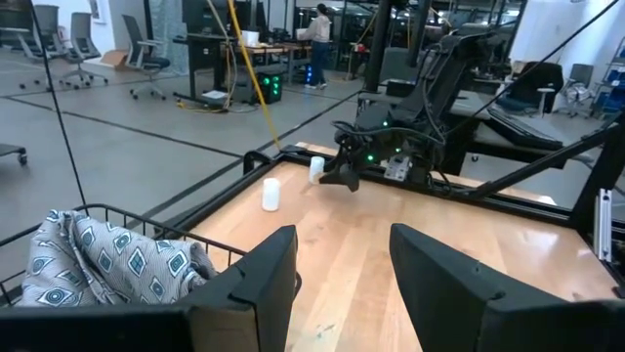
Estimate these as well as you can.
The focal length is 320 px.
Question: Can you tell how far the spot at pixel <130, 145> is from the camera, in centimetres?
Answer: About 305.2cm from the camera.

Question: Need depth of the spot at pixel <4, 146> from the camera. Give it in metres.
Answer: Roughly 2.422m.

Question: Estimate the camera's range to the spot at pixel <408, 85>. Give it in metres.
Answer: Its depth is about 1.155m.

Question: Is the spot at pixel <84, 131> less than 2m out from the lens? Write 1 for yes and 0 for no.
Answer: 0

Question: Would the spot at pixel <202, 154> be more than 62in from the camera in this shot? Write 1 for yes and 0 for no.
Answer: 1

